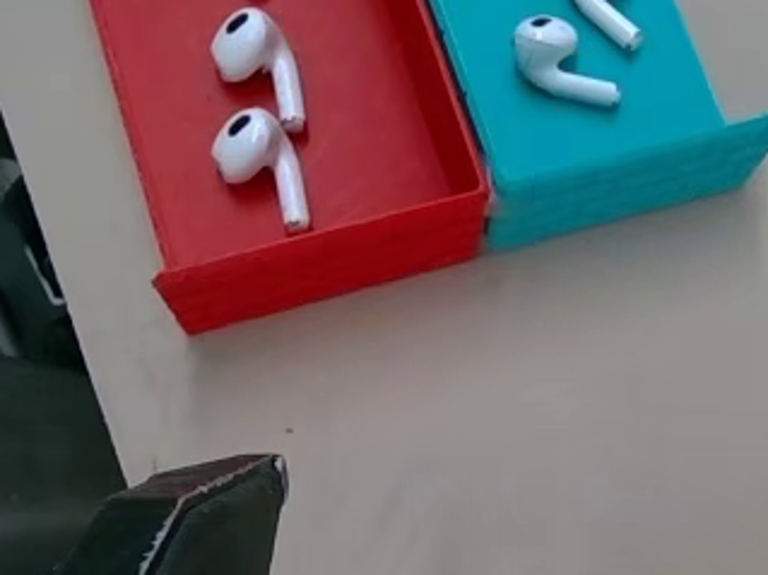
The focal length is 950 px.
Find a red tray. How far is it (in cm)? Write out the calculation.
Location: (386, 147)
Edge pixels: (118, 98), (431, 20)
Size in pixels = √((431 − 118)² + (98 − 20)²) = 323 px
Physical size ≈ 8.0 cm
Depth = focal length × physical size / size in pixels = 950 × 8.0 / 323 = 23.5 cm
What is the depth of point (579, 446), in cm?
22.3
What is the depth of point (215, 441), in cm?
21.4
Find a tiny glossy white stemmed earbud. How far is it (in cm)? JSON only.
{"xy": [253, 145], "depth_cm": 21.9}
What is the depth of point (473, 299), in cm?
22.9
